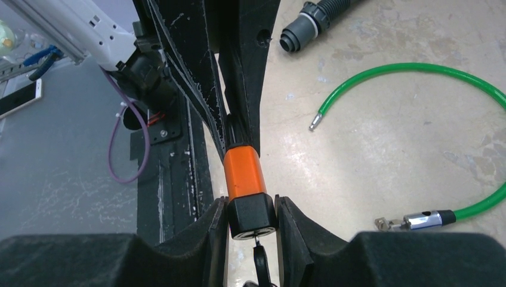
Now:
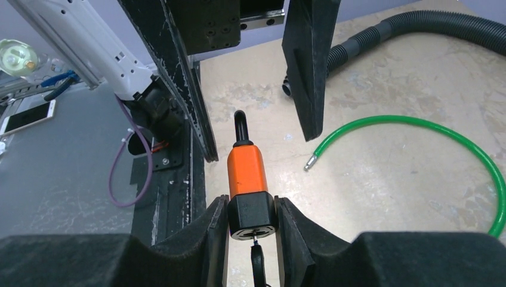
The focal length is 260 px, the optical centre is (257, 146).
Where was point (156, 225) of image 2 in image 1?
[162, 198]
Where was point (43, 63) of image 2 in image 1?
[21, 40]
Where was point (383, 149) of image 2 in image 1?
[393, 101]
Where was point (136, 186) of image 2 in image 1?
[136, 161]
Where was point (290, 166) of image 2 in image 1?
[295, 127]
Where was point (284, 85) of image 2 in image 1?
[282, 39]
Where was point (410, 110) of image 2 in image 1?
[421, 56]
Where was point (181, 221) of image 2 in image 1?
[186, 193]
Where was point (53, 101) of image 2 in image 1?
[39, 81]
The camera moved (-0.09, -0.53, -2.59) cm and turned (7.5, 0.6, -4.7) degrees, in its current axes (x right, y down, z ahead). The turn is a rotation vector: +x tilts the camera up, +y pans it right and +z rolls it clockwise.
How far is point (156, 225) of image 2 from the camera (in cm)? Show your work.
Match in image 1: (162, 198)
Lens distortion: small
With the camera's turn undone = (162, 198) rotated by (-7.5, -0.6, 4.7) degrees = (150, 226)
Shift in x = 150 - 156 = -6 px, too small to triangulate
Depth by eye: about 47.3 cm
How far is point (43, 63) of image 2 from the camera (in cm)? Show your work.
Match in image 1: (21, 40)
Lens distortion: small
With the camera's turn undone = (21, 40) rotated by (-7.5, -0.6, 4.7) degrees = (35, 59)
Shift in x = 35 - 43 = -8 px, too small to triangulate
Depth by eye: about 83.1 cm
